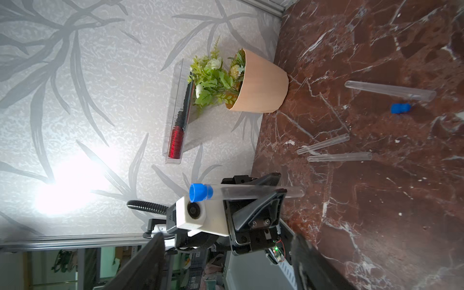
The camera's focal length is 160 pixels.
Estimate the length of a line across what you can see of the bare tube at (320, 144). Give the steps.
Real span ≈ 14.6 cm
Endpoints: (296, 152), (349, 136)
Span in the image = √((349 - 296)² + (152 - 136)²) = 55 px
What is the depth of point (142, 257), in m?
0.074
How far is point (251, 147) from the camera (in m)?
0.820
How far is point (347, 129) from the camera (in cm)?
36.8
